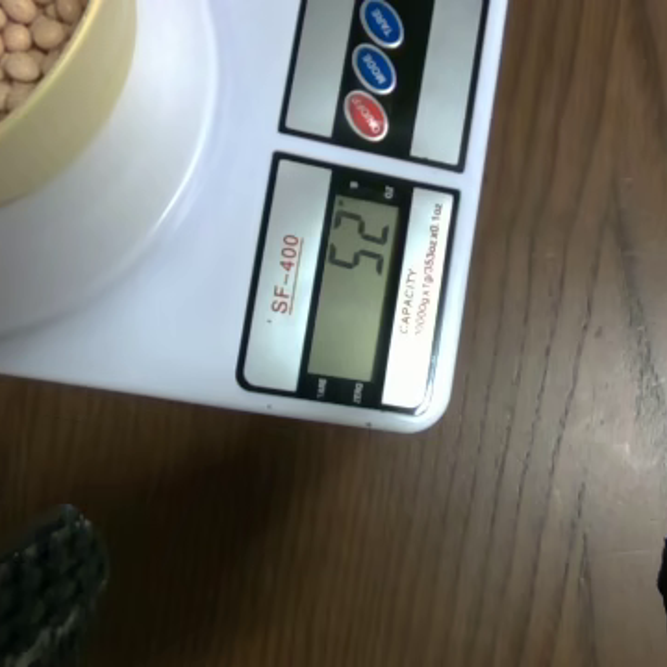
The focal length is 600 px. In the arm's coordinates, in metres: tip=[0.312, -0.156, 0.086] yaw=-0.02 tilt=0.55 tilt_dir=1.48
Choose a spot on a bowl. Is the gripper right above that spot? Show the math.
Bowl: pixel (43, 132)
Where the gripper would land: (371, 467)
Error right in the image ≈ -0.067 m
Error up in the image ≈ 0.075 m
Image right, in the arm's axes = (cos(yaw), sin(yaw)) = (cos(-0.02), sin(-0.02)) = (1.000, -0.020)
Image up, in the arm's axes = (-sin(yaw), cos(yaw)) = (0.020, 1.000)
Move = error right × image right + error up × image up = -0.067 × (1.000, -0.020) + 0.075 × (0.020, 1.000) = (-0.066, 0.076) m
Goal = tip + move = (0.312, -0.156) + (-0.066, 0.076) = (0.246, -0.080) m
Distance to move = √((-0.066)² + 0.076²) = 0.101 m
Lined up (within 0.02 m)? 0.101 ≥ 0.02, so no
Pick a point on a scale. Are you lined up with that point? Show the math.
Scale: pixel (228, 269)
Where the gripper would land: (371, 467)
Error right in the image ≈ -0.040 m
Error up in the image ≈ 0.057 m
Image right, in the arm's axes = (cos(yaw), sin(yaw)) = (cos(-0.02), sin(-0.02)) = (1.000, -0.020)
Image up, in the arm's axes = (-sin(yaw), cos(yaw)) = (0.020, 1.000)
Move = error right × image right + error up × image up = -0.040 × (1.000, -0.020) + 0.057 × (0.020, 1.000) = (-0.039, 0.058) m
Goal = tip + move = (0.312, -0.156) + (-0.039, 0.058) = (0.273, -0.098) m
Distance to move = √((-0.039)² + 0.058²) = 0.070 m
Lined up (within 0.02 m)? 0.070 ≥ 0.02, so no
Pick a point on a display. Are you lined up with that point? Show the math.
Display: pixel (365, 232)
Where the gripper would land: (371, 467)
Error right in the image ≈ -0.002 m
Error up in the image ≈ 0.070 m
Image right, in the arm's axes = (cos(yaw), sin(yaw)) = (cos(-0.02), sin(-0.02)) = (1.000, -0.020)
Image up, in the arm's axes = (-sin(yaw), cos(yaw)) = (0.020, 1.000)
Move = error right × image right + error up × image up = -0.002 × (1.000, -0.020) + 0.070 × (0.020, 1.000) = (-0.001, 0.070) m
Goal = tip + move = (0.312, -0.156) + (-0.001, 0.070) = (0.311, -0.086) m
Distance to move = √((-0.001)² + 0.070²) = 0.070 m
Lined up (within 0.02 m)? 0.070 ≥ 0.02, so no
